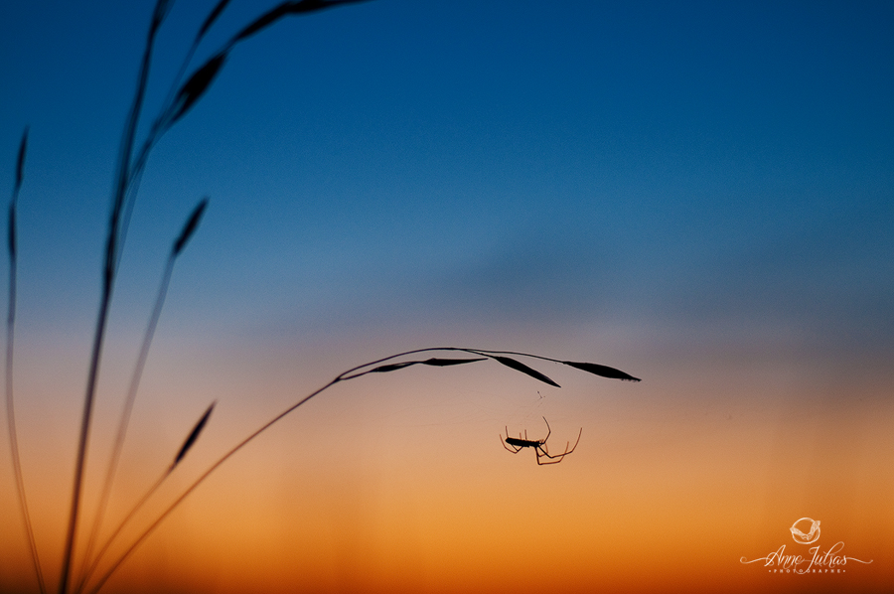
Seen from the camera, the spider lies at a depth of 4 inches.
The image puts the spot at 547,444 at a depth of 4 inches.
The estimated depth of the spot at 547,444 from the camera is 4 inches.
